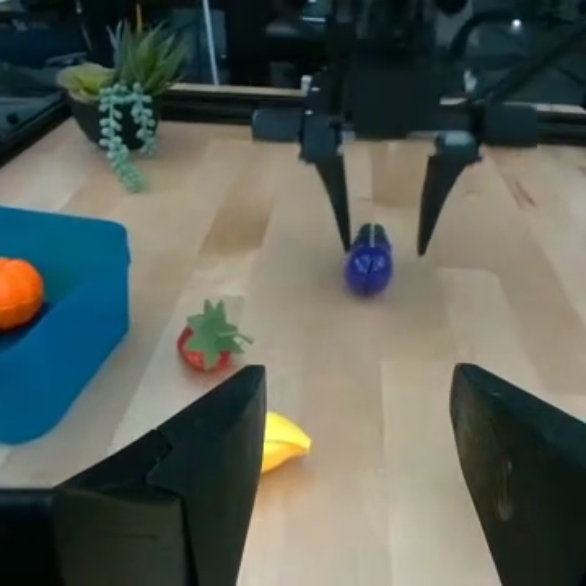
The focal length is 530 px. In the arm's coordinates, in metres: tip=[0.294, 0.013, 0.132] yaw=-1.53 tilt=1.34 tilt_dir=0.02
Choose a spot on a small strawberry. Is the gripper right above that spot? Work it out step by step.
Small strawberry: pixel (210, 339)
Where the gripper would land: below the image
Error right in the image ~ -0.059 m
Error up in the image ~ 0.154 m
Image right, in the arm's axes = (cos(yaw), sin(yaw)) = (cos(-1.53), sin(-1.53)) = (0.041, -0.999)
Image up, in the arm's axes = (-sin(yaw), cos(yaw)) = (0.999, 0.041)
Move = error right * image right + error up * image up = -0.059 * (0.041, -0.999) + 0.154 * (0.999, 0.041) = (0.151, 0.065) m
New position = tip + move = (0.294, 0.013) + (0.151, 0.065) = (0.445, 0.078) m
Length of the move = sqrt(0.151**2 + 0.065**2) = 0.164 m
Lined up (within 0.02 m)? 0.164 >= 0.02, so no
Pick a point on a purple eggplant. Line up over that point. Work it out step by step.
Purple eggplant: pixel (370, 259)
Where the gripper would land: below the image
Error right in the image ~ 0.038 m
Error up in the image ~ 0.235 m
Image right, in the arm's axes = (cos(yaw), sin(yaw)) = (cos(-1.53), sin(-1.53)) = (0.041, -0.999)
Image up, in the arm's axes = (-sin(yaw), cos(yaw)) = (0.999, 0.041)
Move = error right * image right + error up * image up = 0.038 * (0.041, -0.999) + 0.235 * (0.999, 0.041) = (0.236, -0.028) m
New position = tip + move = (0.294, 0.013) + (0.236, -0.028) = (0.530, -0.015) m
Length of the move = sqrt(0.236**2 + (-0.028)**2) = 0.238 m
Lined up to begin with (within 0.02 m)? 0.238 >= 0.02, so no
